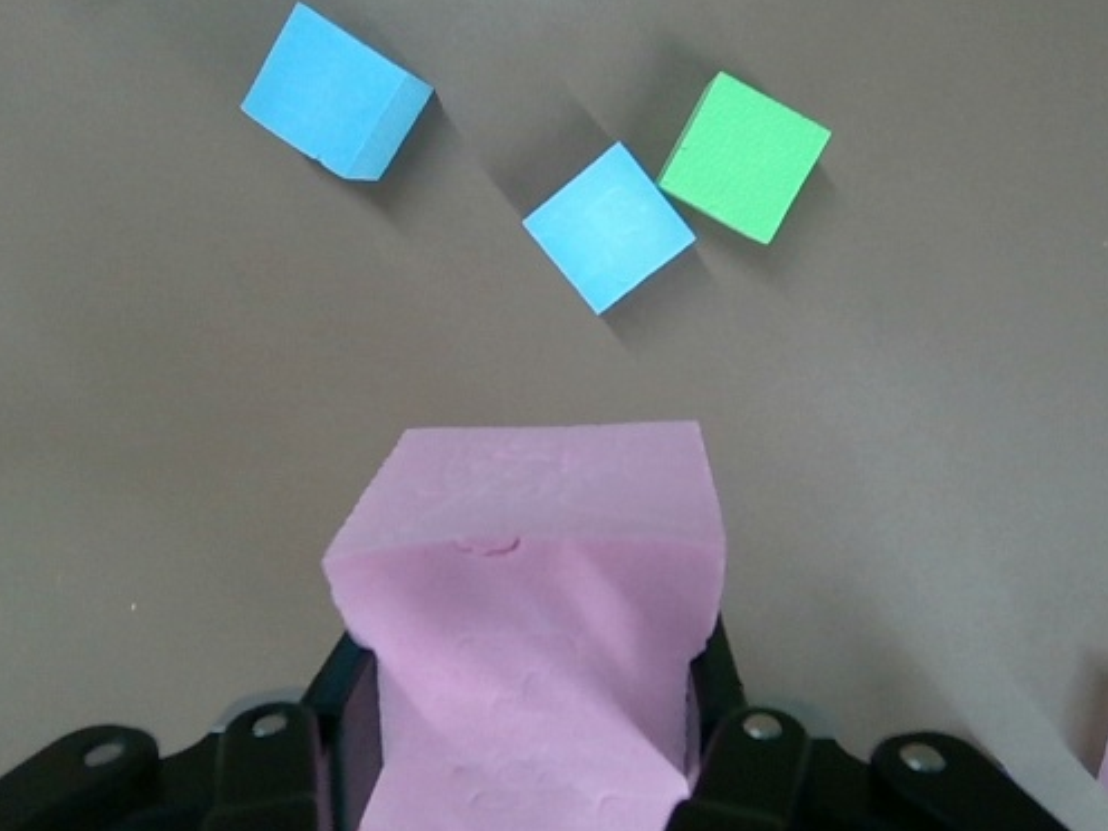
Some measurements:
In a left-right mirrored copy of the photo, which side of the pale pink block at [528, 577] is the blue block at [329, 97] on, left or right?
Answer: right
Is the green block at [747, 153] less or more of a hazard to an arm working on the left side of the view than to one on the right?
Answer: less
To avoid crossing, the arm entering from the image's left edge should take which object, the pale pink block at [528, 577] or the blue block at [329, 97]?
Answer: the blue block
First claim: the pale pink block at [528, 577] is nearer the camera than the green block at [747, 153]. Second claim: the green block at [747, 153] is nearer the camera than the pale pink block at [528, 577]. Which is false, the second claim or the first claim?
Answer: the second claim
